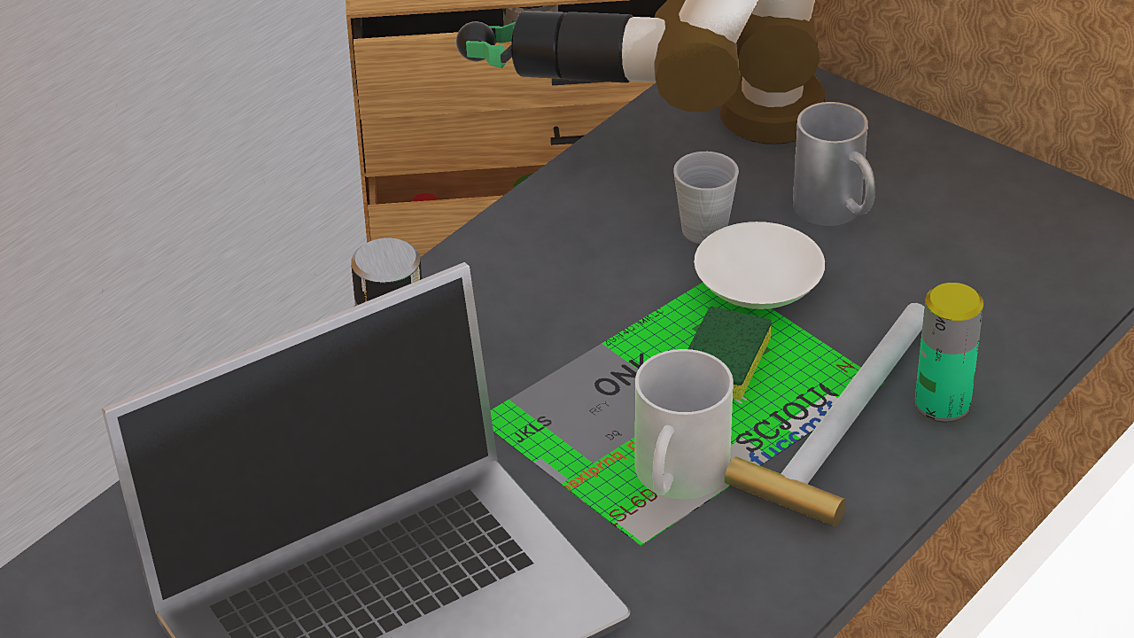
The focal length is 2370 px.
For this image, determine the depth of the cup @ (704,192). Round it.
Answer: The picture puts the cup @ (704,192) at a depth of 2.4 m.
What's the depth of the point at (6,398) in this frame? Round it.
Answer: The camera sees the point at (6,398) at a depth of 3.7 m.
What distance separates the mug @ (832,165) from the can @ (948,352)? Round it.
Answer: Measured in 3D, the distance from the mug @ (832,165) to the can @ (948,352) is 0.3 m.
